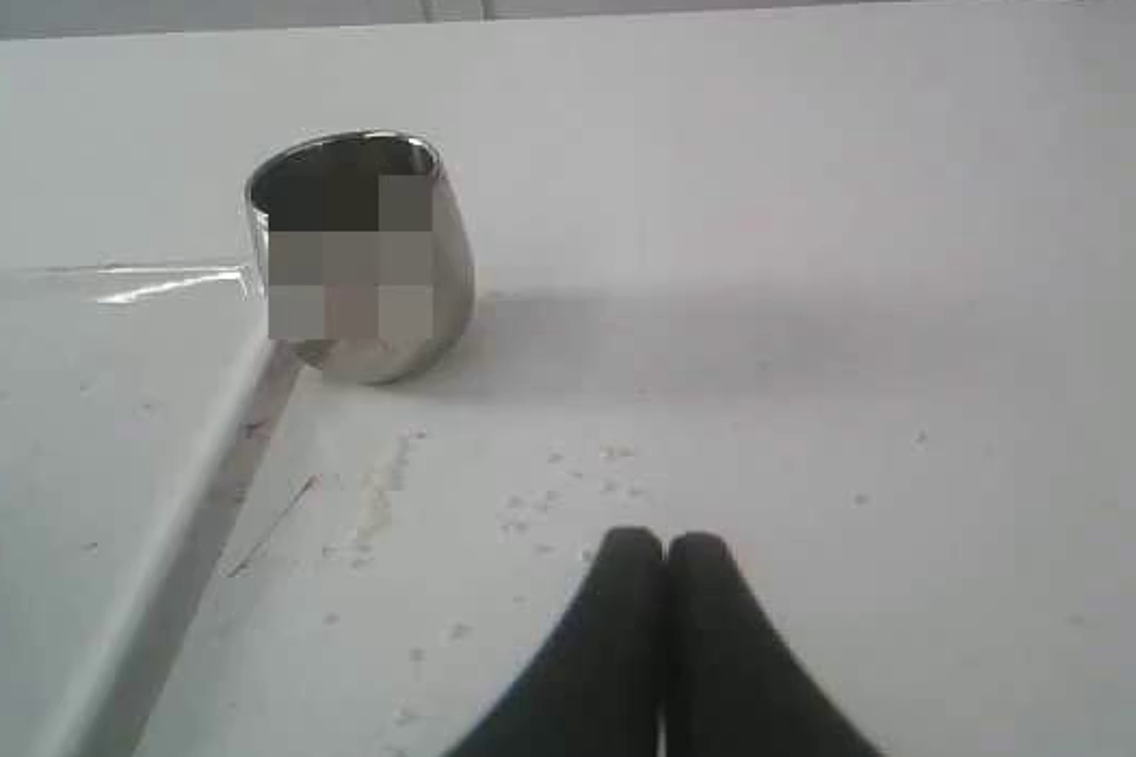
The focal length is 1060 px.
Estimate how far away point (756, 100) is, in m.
0.62
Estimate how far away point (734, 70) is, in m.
0.66
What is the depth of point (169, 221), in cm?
55.8
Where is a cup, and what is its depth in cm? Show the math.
Position in the image: (362, 256)
Edges: (341, 136), (385, 380)
Apparent size = √((385 - 341)² + (380 - 136)²) = 248 px
True size ≈ 9.6 cm
Depth = focal length × true size / apparent size = 1060 × 9.6 / 248 = 41.0 cm
